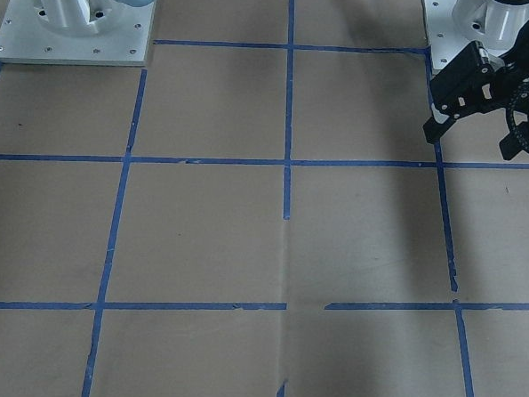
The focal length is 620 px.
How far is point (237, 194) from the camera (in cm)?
93.9
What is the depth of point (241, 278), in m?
0.87
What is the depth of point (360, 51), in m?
1.09
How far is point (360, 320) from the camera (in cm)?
84.3
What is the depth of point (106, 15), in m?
1.07
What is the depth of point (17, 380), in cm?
78.8
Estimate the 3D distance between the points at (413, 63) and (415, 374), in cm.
54.8
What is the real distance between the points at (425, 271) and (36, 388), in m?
0.53
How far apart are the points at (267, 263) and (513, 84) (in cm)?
47.5
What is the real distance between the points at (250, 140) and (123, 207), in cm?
22.1
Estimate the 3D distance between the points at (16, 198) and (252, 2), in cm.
53.6
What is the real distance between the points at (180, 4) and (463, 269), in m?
0.70
